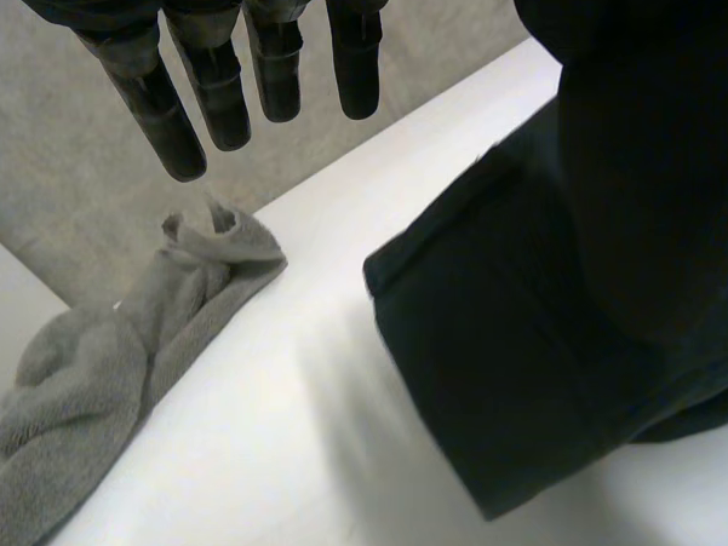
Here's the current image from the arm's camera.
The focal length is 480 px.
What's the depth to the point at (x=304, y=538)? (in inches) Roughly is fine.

It's about 9 in away.

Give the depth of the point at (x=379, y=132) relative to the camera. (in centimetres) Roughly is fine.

The point at (x=379, y=132) sits about 72 cm away.

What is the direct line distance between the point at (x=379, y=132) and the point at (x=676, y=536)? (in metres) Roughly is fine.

0.64 m

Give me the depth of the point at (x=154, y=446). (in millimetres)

345 mm from the camera.

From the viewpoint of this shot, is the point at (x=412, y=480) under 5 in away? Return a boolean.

false

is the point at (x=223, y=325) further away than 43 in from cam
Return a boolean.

false

